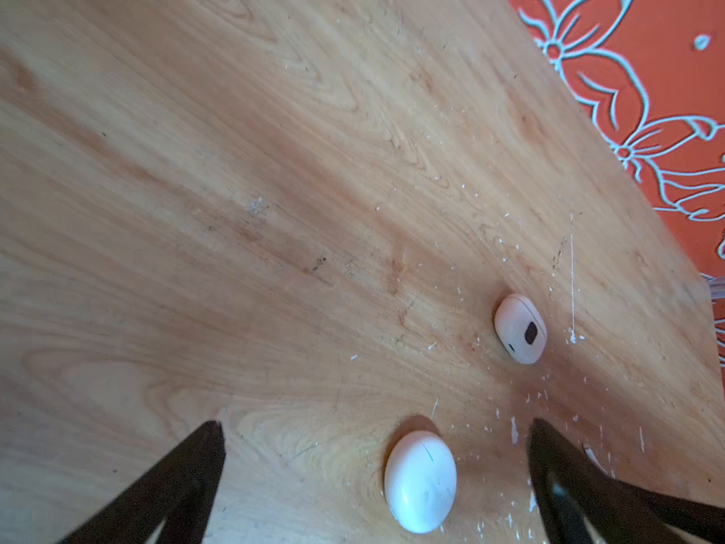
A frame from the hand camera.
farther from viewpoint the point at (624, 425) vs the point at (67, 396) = The point at (624, 425)
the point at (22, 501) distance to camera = 12.1 centimeters
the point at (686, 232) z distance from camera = 62.3 centimeters
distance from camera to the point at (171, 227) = 15.8 centimeters
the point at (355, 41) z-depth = 24.5 centimeters
